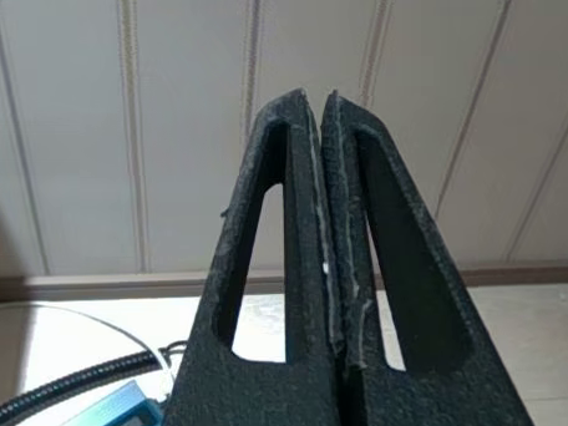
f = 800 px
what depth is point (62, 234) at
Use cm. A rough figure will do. ~99 centimeters
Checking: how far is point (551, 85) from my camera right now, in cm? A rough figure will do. ~79 centimeters
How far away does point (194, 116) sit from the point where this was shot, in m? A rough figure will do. ~0.83 meters
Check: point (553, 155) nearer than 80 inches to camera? yes
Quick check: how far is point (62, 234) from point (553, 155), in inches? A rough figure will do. ~23 inches
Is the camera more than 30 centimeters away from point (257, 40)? yes
